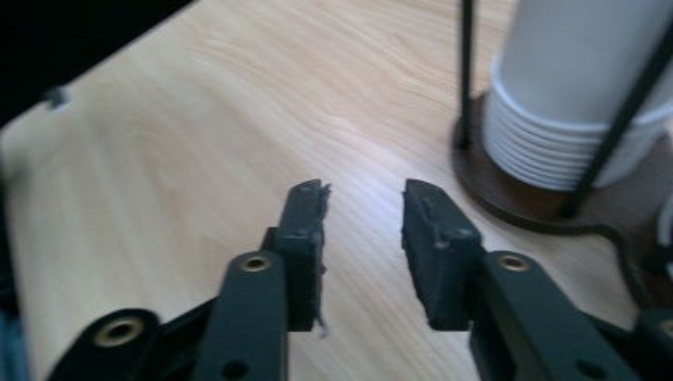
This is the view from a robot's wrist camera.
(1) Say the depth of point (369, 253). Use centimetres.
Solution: 19.6
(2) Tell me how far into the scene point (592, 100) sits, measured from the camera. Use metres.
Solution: 0.130
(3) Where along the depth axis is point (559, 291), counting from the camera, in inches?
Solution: 2.4
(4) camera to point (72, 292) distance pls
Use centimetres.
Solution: 23.5
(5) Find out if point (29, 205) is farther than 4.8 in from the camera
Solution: Yes
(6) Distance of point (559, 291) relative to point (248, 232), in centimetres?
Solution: 18.9
